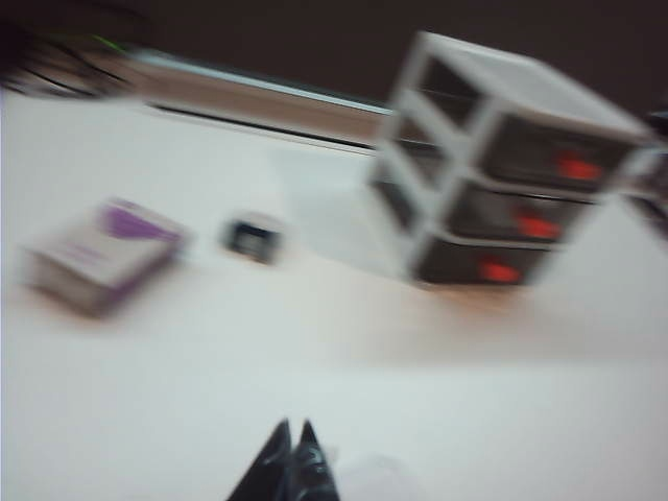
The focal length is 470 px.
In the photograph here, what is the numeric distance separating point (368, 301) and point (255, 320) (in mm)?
90

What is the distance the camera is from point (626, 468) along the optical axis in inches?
11.81

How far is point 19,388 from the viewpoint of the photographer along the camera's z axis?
0.728 ft

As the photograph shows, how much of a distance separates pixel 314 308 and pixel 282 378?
6.6 cm

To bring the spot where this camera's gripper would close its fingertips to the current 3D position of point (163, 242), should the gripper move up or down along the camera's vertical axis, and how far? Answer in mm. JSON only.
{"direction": "up", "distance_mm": 44}

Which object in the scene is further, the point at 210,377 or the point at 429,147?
the point at 429,147

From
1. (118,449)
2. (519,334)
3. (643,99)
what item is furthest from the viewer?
(643,99)

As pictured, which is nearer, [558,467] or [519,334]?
[558,467]

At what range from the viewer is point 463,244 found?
1.187ft

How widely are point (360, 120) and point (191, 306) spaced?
43.6cm

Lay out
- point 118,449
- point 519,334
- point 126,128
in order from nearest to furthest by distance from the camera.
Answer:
point 118,449, point 519,334, point 126,128

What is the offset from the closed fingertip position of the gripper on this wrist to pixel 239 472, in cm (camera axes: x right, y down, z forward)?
(-3.9, 6.5, 12.8)

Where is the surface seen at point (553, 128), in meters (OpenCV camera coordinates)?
(0.136, -0.079, 0.307)

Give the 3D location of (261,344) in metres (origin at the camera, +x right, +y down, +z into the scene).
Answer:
(-0.049, 0.057, 0.287)

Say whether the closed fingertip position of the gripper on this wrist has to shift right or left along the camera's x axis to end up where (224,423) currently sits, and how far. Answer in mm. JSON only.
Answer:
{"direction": "left", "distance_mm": 50}

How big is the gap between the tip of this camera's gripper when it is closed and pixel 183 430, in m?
0.16

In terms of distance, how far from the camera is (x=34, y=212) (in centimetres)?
32.1

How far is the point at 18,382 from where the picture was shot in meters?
0.22

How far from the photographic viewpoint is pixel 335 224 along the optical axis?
1.388ft

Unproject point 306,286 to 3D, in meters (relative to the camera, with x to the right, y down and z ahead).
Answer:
(-0.026, 0.025, 0.342)

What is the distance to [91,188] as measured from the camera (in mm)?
359

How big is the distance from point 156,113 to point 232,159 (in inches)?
4.15

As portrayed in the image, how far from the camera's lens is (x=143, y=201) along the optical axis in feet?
1.20

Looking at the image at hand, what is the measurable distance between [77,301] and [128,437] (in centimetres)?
8.6

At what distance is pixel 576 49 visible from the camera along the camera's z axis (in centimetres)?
68.9

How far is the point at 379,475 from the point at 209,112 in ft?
1.41

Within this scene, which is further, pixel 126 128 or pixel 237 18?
pixel 237 18
